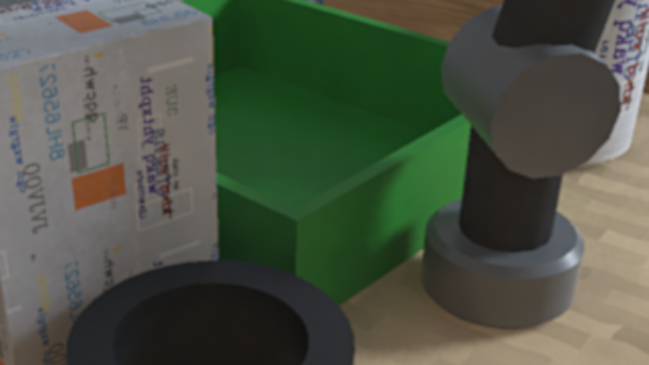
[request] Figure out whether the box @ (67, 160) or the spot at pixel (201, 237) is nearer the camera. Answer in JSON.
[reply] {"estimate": "box @ (67, 160)"}
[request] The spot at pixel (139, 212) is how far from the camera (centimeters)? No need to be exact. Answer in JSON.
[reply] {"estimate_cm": 41}
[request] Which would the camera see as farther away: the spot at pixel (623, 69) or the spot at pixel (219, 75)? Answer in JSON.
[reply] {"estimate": "spot at pixel (219, 75)"}
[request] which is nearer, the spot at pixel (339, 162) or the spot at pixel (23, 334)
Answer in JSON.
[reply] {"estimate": "spot at pixel (23, 334)"}
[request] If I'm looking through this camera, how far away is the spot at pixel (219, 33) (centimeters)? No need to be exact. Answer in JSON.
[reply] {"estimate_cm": 71}
